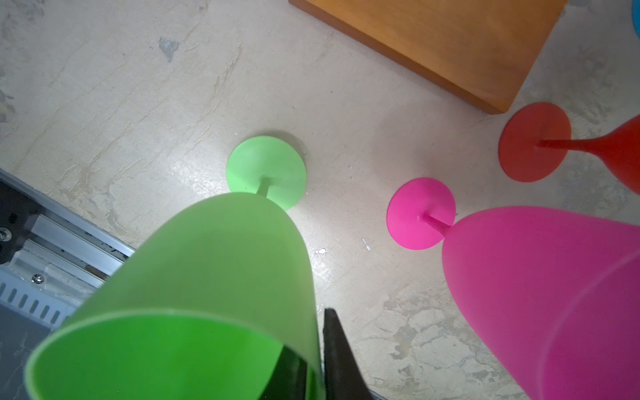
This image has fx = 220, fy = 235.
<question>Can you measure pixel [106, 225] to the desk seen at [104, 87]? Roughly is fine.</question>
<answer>12 cm</answer>
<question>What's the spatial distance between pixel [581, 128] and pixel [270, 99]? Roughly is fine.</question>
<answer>32 cm</answer>
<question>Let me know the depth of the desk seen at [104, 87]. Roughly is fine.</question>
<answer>20 cm</answer>
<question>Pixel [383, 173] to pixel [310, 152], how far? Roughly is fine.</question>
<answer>8 cm</answer>
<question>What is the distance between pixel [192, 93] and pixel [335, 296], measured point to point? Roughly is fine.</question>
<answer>24 cm</answer>
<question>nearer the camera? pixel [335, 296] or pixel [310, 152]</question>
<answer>pixel [310, 152]</answer>
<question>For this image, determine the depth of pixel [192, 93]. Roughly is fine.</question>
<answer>20 cm</answer>
